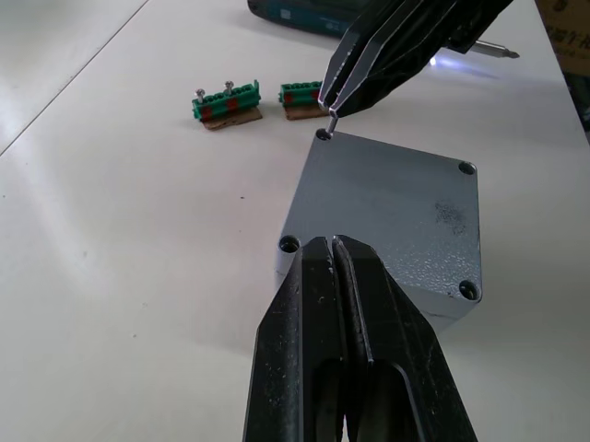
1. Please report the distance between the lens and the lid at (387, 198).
About 6.1 inches from the camera.
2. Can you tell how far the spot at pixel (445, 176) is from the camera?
About 6.5 inches from the camera.
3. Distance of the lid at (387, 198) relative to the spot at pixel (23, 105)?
Approximately 10.5 inches.
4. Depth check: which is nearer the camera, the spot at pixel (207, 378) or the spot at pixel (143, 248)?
Pretty sure it's the spot at pixel (207, 378).
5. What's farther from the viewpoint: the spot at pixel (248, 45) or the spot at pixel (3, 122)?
The farther one is the spot at pixel (248, 45).
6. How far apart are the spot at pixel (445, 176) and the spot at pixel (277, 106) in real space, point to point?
roughly 5.9 inches
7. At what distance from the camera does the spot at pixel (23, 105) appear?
Around 10.1 inches.
